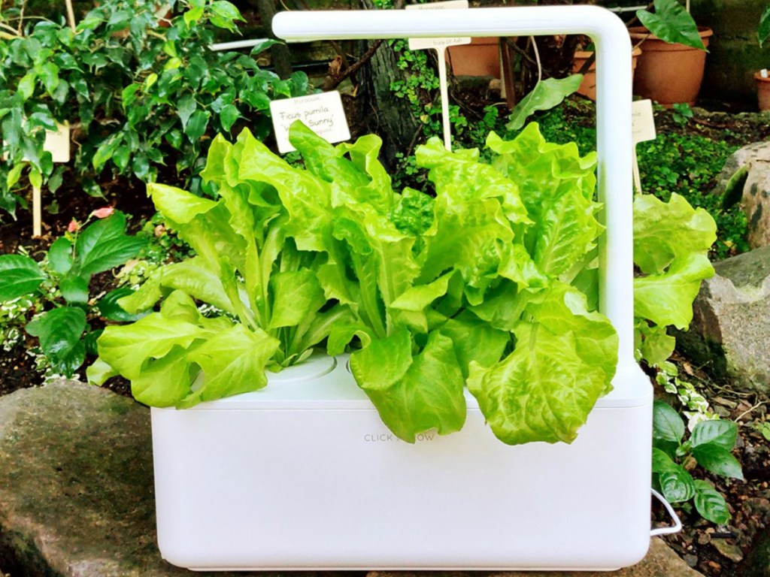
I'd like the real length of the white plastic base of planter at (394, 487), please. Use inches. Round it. Approximately 11 in.
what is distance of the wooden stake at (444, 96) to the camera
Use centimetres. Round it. Approximately 91 cm.
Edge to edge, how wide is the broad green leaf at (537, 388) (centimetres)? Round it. Approximately 7 cm.
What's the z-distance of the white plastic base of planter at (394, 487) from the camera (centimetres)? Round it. Approximately 66 cm.
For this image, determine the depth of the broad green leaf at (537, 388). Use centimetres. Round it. Approximately 62 cm.
